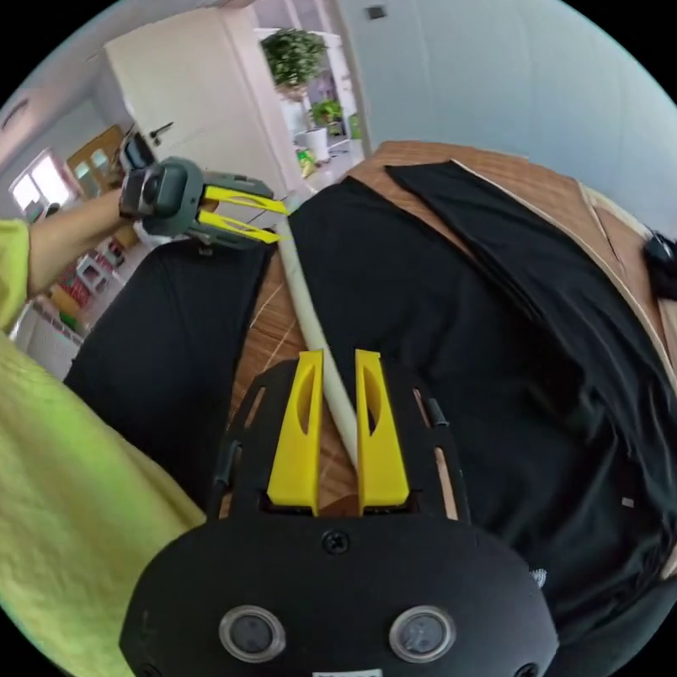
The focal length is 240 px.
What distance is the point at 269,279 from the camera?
1.183 ft

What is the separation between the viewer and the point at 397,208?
1.352ft

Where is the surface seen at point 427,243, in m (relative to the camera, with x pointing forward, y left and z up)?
(0.337, -0.136, 0.149)

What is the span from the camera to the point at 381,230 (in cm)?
37.5

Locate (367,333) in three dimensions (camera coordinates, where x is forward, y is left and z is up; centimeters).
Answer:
(26.3, -3.3, 0.6)

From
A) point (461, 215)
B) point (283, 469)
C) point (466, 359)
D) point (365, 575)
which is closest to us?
point (365, 575)

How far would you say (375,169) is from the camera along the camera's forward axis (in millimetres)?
541

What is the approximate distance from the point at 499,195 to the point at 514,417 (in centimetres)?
51.1

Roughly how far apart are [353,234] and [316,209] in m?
0.135

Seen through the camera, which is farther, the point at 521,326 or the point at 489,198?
the point at 489,198

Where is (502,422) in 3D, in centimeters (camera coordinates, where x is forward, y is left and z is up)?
(18.1, -15.6, -7.5)

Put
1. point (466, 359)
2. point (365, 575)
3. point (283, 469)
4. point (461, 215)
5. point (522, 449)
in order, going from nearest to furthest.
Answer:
point (365, 575), point (283, 469), point (522, 449), point (466, 359), point (461, 215)

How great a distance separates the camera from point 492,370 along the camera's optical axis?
21.1cm

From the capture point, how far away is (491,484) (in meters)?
0.154

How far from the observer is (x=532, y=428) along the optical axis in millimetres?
170

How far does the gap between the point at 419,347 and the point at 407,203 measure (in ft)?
1.094

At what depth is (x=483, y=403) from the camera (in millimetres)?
196

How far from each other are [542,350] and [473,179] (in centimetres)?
50.6

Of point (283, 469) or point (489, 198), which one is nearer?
point (283, 469)

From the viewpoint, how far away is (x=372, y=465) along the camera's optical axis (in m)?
0.063

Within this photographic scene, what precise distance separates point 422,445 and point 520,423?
0.187 m

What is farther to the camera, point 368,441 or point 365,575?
point 368,441

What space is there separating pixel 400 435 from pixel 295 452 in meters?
0.035
